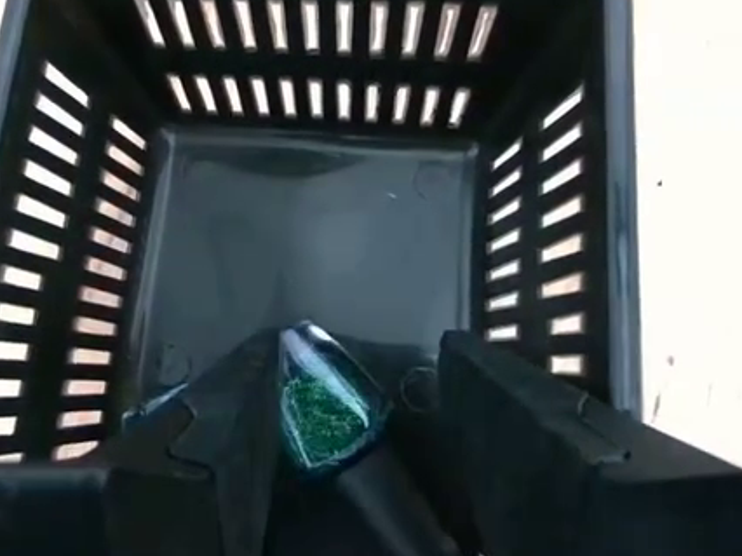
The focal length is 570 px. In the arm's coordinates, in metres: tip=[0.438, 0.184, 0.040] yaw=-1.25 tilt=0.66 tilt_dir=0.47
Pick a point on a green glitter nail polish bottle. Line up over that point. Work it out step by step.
Green glitter nail polish bottle: at (326, 405)
Where the gripper would land: (360, 359)
Gap right in the image ≈ -0.008 m
Gap up in the image ≈ -0.010 m
Image right, in the arm's axes = (cos(yaw), sin(yaw)) = (cos(-1.25), sin(-1.25)) = (0.315, -0.949)
Image up, in the arm's axes = (-sin(yaw), cos(yaw)) = (0.949, 0.315)
Move = gap right × image right + gap up × image up = -0.008 × (0.315, -0.949) + (-0.010) × (0.949, 0.315) = (-0.012, 0.004) m
New position = tip + move = (0.438, 0.184) + (-0.012, 0.004) = (0.426, 0.188) m
Distance to move = √((-0.012)² + 0.004²) = 0.013 m
Lined up already (within 0.02 m)? 0.013 < 0.02, so yes
